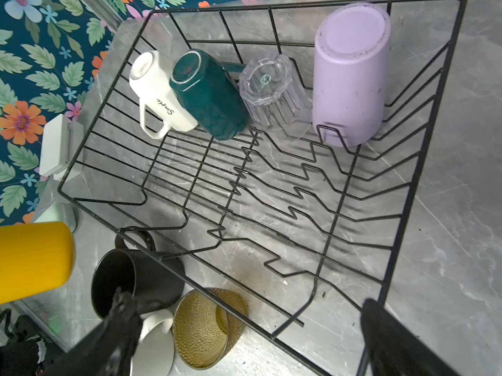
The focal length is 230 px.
Suppose scene points in front of the lens get negative z values. Which object's z is the maximum of the two, the black mug at column 160, row 296 or the lilac tumbler?

The lilac tumbler

If the rule is 'grab the lilac tumbler unless it is closer to the camera than the green mug at column 205, row 90', should the lilac tumbler be grabbed?

No

If this photo were mirrored top-to-bottom, would the lilac tumbler appear on the right or left of the green mug at column 205, row 90?

Right

For an arm entering from the left edge of the camera's view, which of the lilac tumbler or the black mug at column 160, row 296 is first in line?

The black mug

Cutting the print down the middle and keeping only the right piece, would you still have most of the black mug at column 160, row 296?

No

From the wrist camera's view, which side of the green mug at column 205, row 90 faces away from the gripper: right or left?

Left

